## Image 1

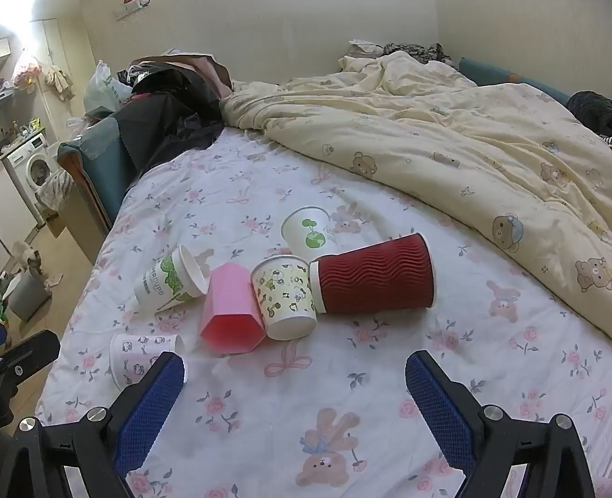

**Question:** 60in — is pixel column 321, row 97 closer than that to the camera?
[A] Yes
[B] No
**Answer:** A

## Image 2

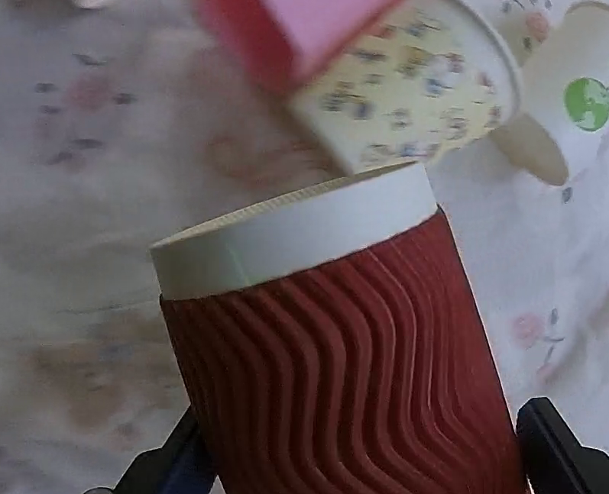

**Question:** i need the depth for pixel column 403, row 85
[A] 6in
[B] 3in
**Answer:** A

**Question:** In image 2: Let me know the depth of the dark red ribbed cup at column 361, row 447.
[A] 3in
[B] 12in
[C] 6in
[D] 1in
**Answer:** A

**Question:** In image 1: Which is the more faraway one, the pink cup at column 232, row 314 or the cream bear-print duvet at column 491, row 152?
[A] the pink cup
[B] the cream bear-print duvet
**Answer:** B

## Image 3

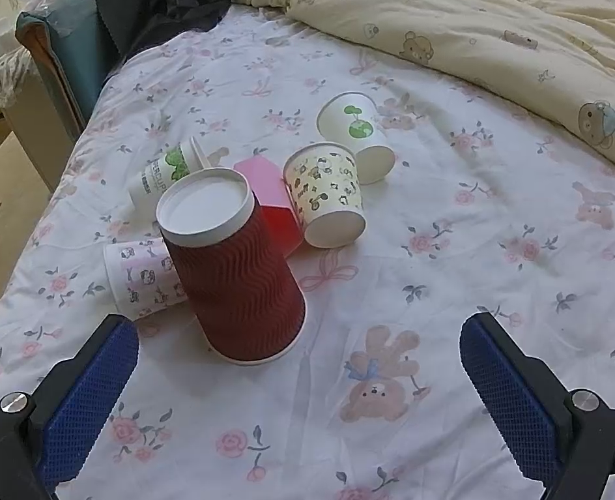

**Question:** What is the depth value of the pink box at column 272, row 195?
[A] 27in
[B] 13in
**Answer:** B

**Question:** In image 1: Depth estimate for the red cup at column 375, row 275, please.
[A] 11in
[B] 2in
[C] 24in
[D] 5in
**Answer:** A

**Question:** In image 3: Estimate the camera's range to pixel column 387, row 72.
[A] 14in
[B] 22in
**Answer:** B

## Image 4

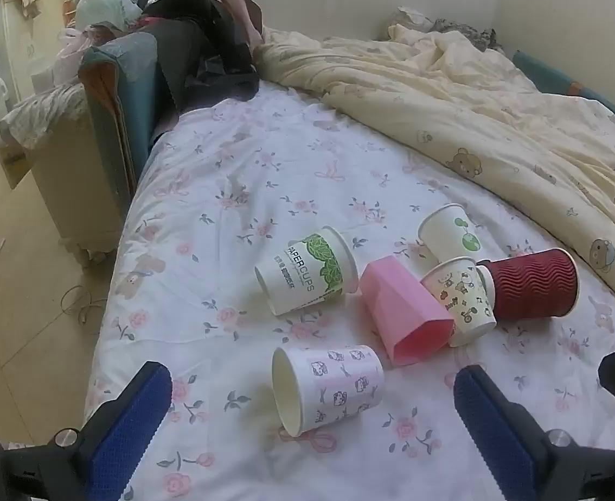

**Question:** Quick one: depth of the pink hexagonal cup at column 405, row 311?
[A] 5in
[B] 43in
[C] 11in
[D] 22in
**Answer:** C

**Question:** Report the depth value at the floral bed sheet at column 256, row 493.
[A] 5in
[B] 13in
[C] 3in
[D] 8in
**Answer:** D

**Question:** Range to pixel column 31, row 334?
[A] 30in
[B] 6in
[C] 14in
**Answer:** A

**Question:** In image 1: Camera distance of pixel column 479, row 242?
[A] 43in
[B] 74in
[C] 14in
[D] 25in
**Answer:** C

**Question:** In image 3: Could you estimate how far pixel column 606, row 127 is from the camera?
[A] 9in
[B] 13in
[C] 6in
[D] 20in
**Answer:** B

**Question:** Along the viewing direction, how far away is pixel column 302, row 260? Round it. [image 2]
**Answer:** 3in.

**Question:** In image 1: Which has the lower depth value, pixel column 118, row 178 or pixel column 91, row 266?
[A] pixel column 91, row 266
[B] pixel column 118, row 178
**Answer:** B

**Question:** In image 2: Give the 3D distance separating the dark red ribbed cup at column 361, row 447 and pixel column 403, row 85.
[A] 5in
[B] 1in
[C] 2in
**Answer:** A

